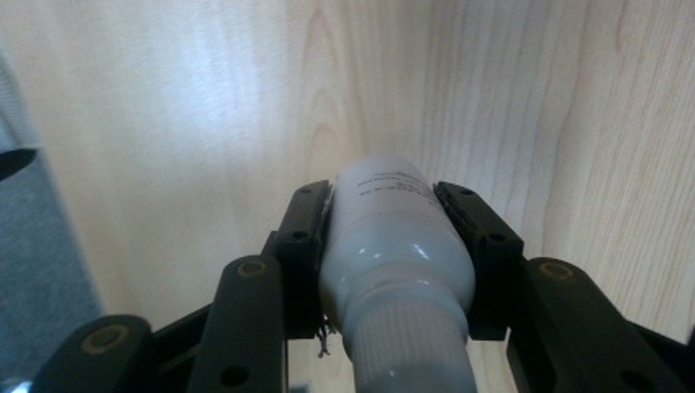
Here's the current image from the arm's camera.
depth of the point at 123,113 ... 15.2 centimetres
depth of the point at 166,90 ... 14.9 centimetres
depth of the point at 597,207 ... 18.3 centimetres
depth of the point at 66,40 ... 14.0 centimetres
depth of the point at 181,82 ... 14.8 centimetres
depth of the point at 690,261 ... 20.0 centimetres
